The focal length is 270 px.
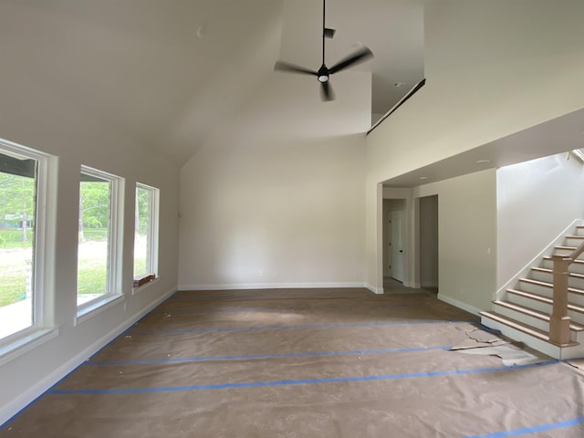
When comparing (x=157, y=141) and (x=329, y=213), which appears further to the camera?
(x=329, y=213)

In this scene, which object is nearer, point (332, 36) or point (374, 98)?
point (332, 36)

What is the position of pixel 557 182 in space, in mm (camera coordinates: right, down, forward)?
(4337, -588, 4348)

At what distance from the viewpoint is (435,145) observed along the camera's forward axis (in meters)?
3.75

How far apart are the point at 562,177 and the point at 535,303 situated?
2209 mm

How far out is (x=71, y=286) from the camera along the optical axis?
106 inches

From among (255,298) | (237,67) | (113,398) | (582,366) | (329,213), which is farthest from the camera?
(329,213)

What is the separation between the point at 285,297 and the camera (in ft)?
18.1

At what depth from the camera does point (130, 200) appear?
3896 millimetres

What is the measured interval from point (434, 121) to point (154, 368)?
4.62 meters

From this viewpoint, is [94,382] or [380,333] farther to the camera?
[380,333]

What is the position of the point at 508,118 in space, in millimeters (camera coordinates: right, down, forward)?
(2129, -990, 2619)

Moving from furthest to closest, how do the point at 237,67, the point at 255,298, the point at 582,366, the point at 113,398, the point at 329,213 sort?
the point at 329,213
the point at 255,298
the point at 237,67
the point at 582,366
the point at 113,398

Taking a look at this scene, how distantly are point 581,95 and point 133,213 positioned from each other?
16.6 feet

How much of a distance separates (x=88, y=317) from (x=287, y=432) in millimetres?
2475

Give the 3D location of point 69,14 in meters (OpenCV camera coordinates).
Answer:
(-1.59, -1.46, 1.91)

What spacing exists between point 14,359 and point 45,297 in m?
0.56

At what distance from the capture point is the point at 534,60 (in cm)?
238

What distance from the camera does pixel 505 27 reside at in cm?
268

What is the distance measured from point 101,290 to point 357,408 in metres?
3.35

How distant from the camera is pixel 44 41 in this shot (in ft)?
6.38

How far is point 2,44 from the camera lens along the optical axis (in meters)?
1.81

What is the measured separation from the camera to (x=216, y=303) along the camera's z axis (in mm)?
5109
